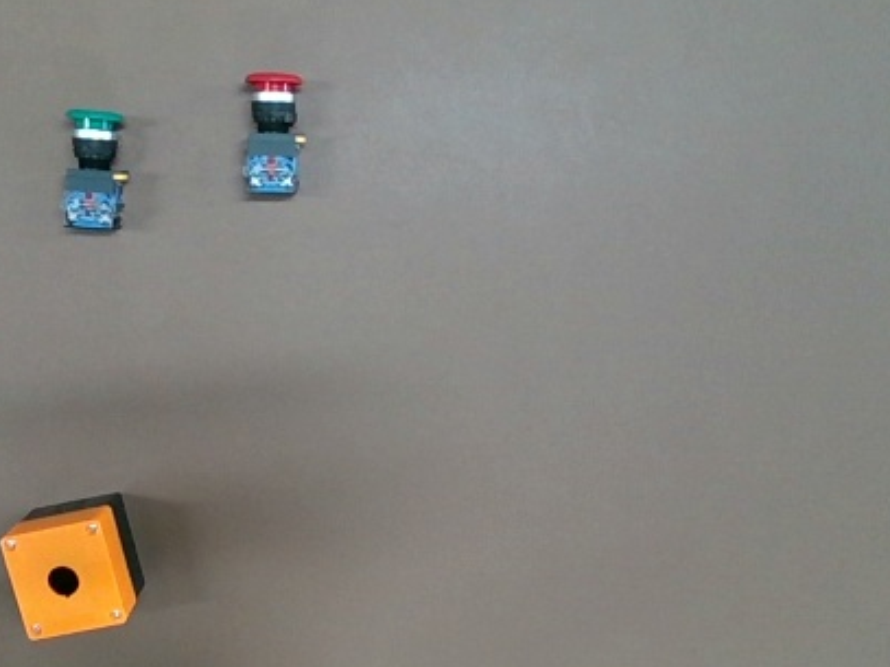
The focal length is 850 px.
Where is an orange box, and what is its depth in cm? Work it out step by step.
Location: (68, 556)
Endpoints: (11, 583), (134, 552)
Apparent span = sqrt((134 - 11)^2 + (583 - 552)^2) = 127 px
True span: about 8.6 cm
Depth = focal length * true span / apparent span = 850 * 8.6 / 127 = 57.6 cm
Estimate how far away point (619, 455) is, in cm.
62.9
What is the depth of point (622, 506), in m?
0.636
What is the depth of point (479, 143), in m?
0.586
